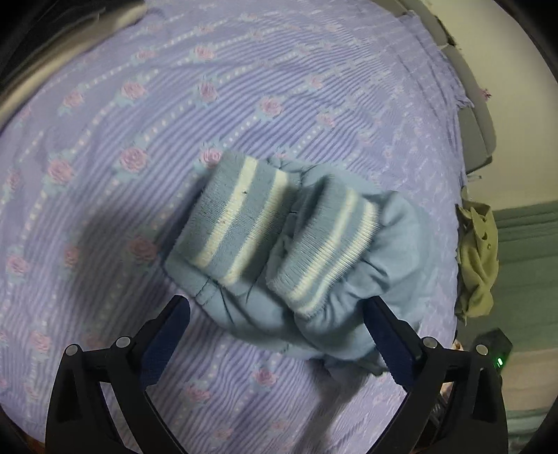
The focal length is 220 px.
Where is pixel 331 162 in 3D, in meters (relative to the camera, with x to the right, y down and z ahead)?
(0.059, -0.081, 0.214)

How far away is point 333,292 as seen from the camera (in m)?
0.107

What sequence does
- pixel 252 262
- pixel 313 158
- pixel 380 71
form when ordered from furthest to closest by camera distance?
pixel 380 71
pixel 313 158
pixel 252 262

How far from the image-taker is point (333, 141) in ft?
0.716

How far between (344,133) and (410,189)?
0.188 m

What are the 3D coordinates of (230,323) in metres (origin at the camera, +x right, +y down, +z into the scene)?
(-0.032, 0.060, 0.140)

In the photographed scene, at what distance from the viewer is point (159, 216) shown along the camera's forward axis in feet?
0.441

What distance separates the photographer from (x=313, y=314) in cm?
11.1

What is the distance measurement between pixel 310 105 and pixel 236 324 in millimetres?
229

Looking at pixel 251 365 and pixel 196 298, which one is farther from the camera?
pixel 251 365

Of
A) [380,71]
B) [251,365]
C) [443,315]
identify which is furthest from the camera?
[443,315]

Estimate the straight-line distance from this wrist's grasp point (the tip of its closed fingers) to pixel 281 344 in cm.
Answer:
5.0

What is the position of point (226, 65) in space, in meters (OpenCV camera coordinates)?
(-0.050, -0.172, 0.158)

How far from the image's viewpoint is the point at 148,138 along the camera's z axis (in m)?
0.128

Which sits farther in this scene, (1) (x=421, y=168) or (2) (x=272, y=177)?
(1) (x=421, y=168)

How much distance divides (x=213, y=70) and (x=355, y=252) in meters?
0.200

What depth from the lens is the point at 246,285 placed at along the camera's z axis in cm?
12.7

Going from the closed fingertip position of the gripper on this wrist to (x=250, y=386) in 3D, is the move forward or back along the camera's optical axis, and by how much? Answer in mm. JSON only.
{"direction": "forward", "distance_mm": 31}

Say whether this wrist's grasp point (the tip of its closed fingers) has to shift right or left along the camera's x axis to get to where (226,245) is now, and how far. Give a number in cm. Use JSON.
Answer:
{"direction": "left", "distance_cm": 2.9}

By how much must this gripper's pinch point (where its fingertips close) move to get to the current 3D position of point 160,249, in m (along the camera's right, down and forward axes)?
(-0.080, -0.026, 0.004)

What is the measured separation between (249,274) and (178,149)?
10.7 cm

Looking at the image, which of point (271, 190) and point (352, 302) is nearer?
point (352, 302)

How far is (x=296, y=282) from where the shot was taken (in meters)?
0.103

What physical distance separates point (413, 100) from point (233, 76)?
0.586 m

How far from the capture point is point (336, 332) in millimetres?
110

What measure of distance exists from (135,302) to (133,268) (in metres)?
0.024

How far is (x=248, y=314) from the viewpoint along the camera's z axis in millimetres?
130
